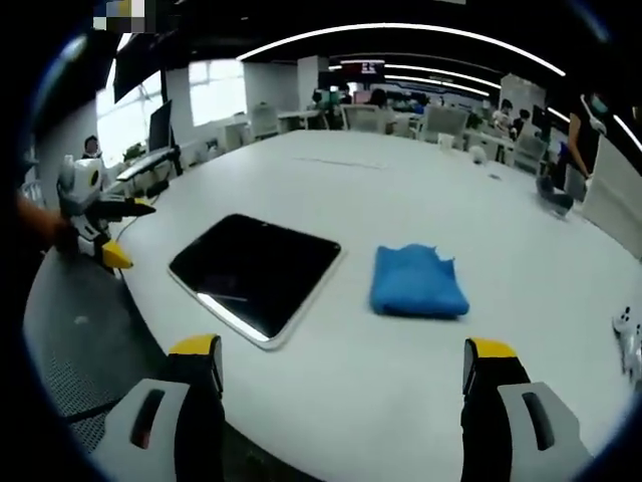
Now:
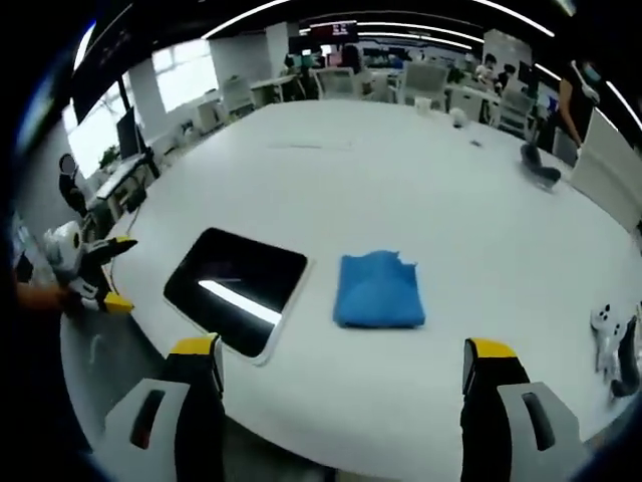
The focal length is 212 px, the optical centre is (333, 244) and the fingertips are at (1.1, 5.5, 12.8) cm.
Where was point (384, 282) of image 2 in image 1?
[423, 271]
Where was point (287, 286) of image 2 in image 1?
[316, 270]
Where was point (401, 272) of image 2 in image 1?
[439, 265]
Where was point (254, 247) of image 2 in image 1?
[281, 233]
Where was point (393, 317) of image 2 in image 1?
[435, 303]
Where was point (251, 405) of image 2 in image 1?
[252, 395]
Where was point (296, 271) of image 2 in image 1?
[328, 257]
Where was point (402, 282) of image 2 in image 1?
[441, 274]
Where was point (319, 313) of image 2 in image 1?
[349, 300]
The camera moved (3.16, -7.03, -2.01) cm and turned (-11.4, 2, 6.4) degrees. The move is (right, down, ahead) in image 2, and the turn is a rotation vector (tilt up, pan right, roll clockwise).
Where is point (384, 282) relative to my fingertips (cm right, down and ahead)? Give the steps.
In image 1: (423, 271)
Lens distortion: small
Corrected for the turn = (423, 271) rotated by (11.4, -2, -6.4) degrees = (414, 219)
Shift in y = 219 - 282 = -63 px
Pixels from centre = 219 - 244 = -25 px
Depth = (focal length · move down - pixels from centre · move ahead) / shift = (212 · (-7.03) - (-25) · (-2.01)) / (-63) = (-1490.36 - 50.25) / (-63) = -1540.61 / (-63) = 24.5 cm
Right of the camera ≈ 6.1 cm
Down from the camera ≈ 4.5 cm
Offset = (right, down, depth) - fingertips = (6.1, 4.5, 24.5) - (1.1, 5.5, 12.8) = (5.0, -1.0, 11.7) cm
Between the fingers? no
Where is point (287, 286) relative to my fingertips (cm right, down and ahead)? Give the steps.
In image 1: (316, 270)
Lens distortion: small
Corrected for the turn = (316, 270) rotated by (11.4, -2, -6.4) degrees = (309, 230)
Shift in y = 230 - 286 = -56 px
Pixels from centre = 230 - 244 = -14 px
Depth = (focal length · move down - pixels from centre · move ahead) / shift = (212 · (-7.03) - (-14) · (-2.01)) / (-56) = (-1490.36 - 28.14) / (-56) = -1518.5 / (-56) = 27.1 cm
Right of the camera ≈ -6.1 cm
Down from the camera ≈ 5.5 cm
Offset = (right, down, depth) - fingertips = (-6.1, 5.5, 27.1) - (1.1, 5.5, 12.8) = (-7.2, 0.0, 14.3) cm
Between the fingers? no
